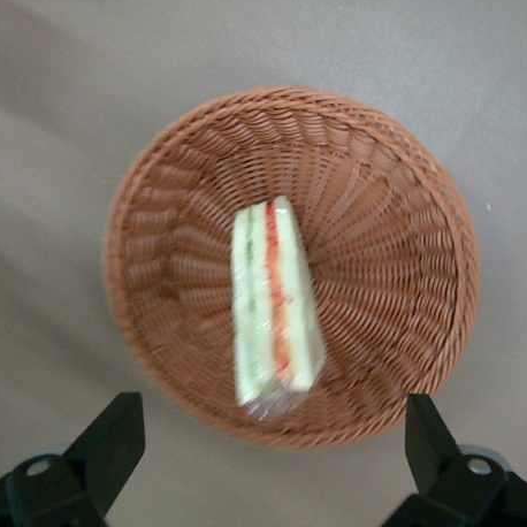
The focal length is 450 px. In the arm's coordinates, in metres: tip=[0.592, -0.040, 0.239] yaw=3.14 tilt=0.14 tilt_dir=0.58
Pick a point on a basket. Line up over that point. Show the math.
Basket: pixel (383, 219)
Going straight down, the gripper lands at: (326, 255)
Error right in the image ≈ 0.047 m
Error up in the image ≈ 0.032 m
Image right, in the arm's axes = (cos(yaw), sin(yaw)) = (cos(3.14), sin(3.14)) = (-1.000, 0.002)
Image up, in the arm's axes = (-sin(yaw), cos(yaw)) = (-0.002, -1.000)
Move = error right × image right + error up × image up = 0.047 × (-1.000, 0.002) + 0.032 × (-0.002, -1.000) = (-0.047, -0.032) m
Target = tip + move = (0.592, -0.040) + (-0.047, -0.032) = (0.545, -0.072) m
Distance to move = √((-0.047)² + (-0.032)²) = 0.057 m
Lined up already (within 0.02 m)? 0.057 ≥ 0.02, so no
